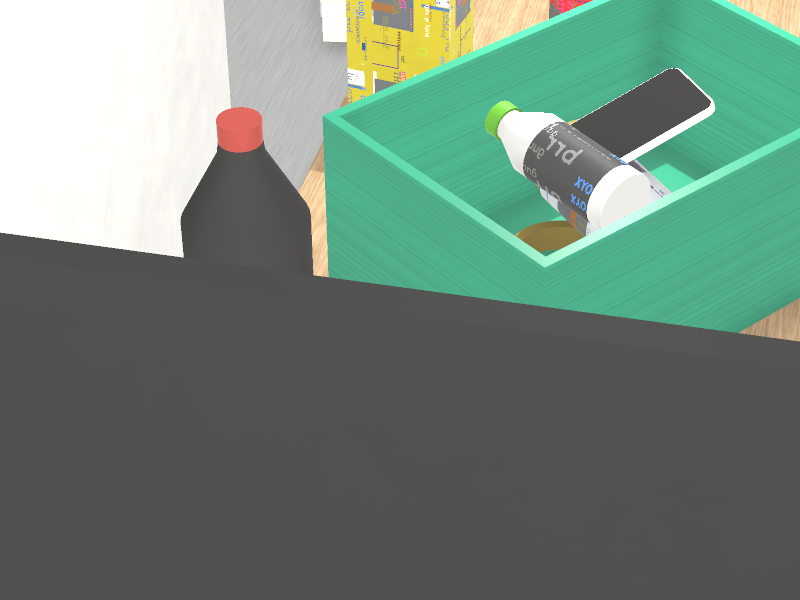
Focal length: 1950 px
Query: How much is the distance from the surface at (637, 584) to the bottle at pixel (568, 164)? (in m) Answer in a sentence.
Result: The distance is about 0.57 m.
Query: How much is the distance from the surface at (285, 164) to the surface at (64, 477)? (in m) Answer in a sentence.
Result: The distance is about 1.86 m.
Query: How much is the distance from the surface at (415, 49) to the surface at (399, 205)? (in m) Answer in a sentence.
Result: The distance is about 0.30 m.
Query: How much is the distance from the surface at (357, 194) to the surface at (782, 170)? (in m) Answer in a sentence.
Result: The distance is about 0.33 m.
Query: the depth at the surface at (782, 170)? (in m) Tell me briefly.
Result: 1.51 m.
